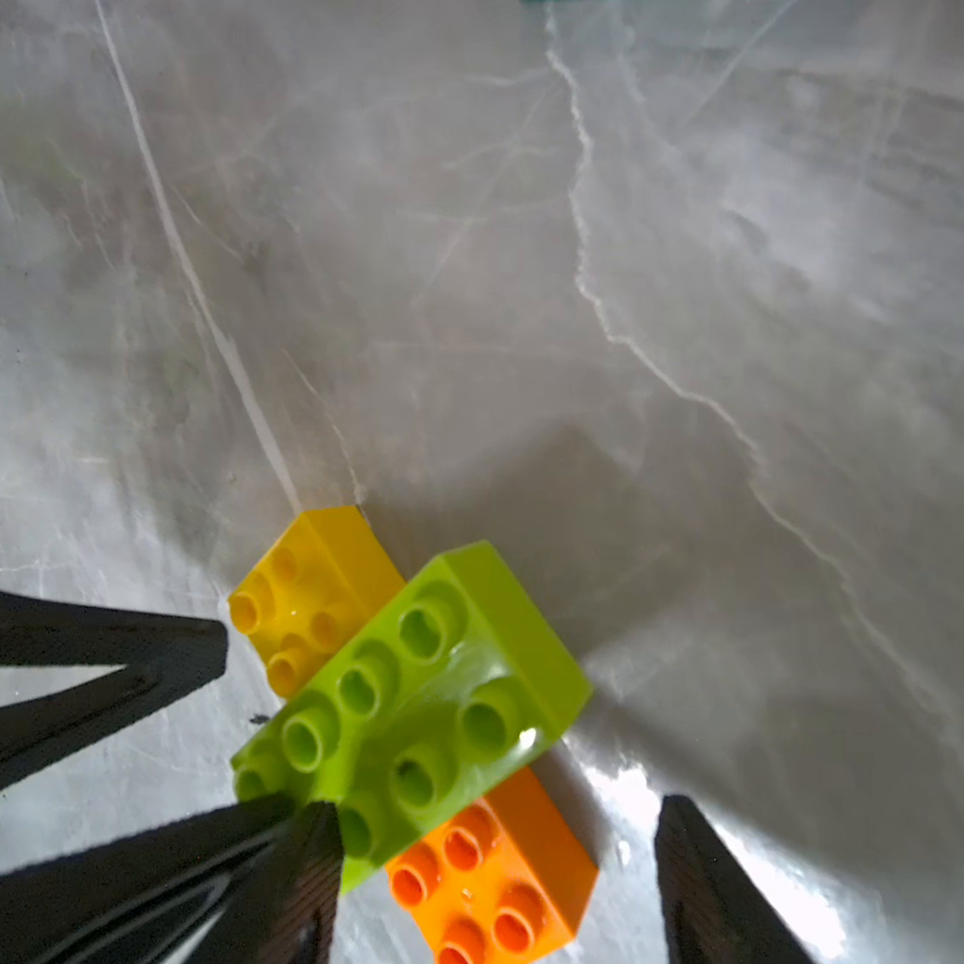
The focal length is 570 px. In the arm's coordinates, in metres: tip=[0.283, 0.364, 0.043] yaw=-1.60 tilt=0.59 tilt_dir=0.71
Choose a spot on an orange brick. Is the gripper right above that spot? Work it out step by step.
Orange brick: at (493, 881)
Where the gripper would land: (553, 749)
Offset right in the picture ≈ -0.006 m
Offset up in the picture ≈ -0.017 m
Picture right, in the arm's axes = (cos(yaw), sin(yaw)) = (cos(-1.60), sin(-1.60)) = (-0.029, -1.000)
Picture up, in the arm's axes = (-sin(yaw), cos(yaw)) = (1.000, -0.029)
Move = offset right × picture right + offset up × picture up = -0.006 × (-0.029, -1.000) + (-0.017) × (1.000, -0.029) = (-0.017, 0.006) m
Target = tip + move = (0.283, 0.364) + (-0.017, 0.006) = (0.266, 0.370) m
Distance to move = √((-0.017)² + 0.006²) = 0.018 m
Lined up (within 0.02 m)? 0.018 < 0.02, so yes
